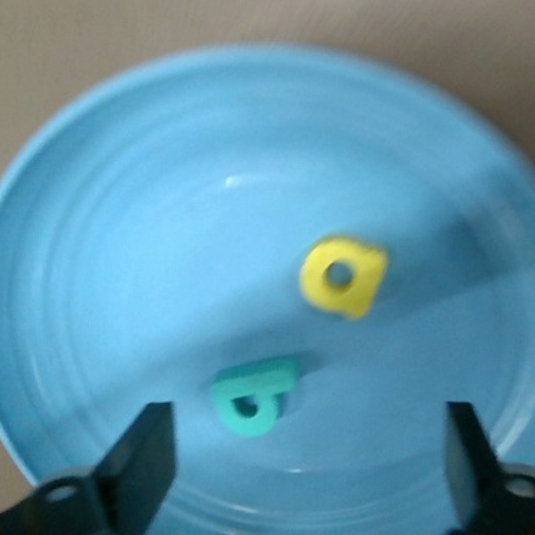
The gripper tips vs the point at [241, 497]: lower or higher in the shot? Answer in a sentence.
The gripper tips are higher in the shot.

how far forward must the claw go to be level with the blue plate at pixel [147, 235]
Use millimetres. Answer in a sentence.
The gripper's remaining advance to be level with the blue plate at pixel [147, 235] is 24mm.

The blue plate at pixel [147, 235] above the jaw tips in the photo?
Yes.

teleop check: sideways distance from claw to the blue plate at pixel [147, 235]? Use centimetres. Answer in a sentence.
Seen from the wrist camera, the blue plate at pixel [147, 235] is offset from the fingertips by 5.5cm to the left.

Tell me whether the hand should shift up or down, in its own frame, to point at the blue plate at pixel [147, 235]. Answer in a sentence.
To aim directly at the blue plate at pixel [147, 235], the end effector must shift, in its own frame, up.

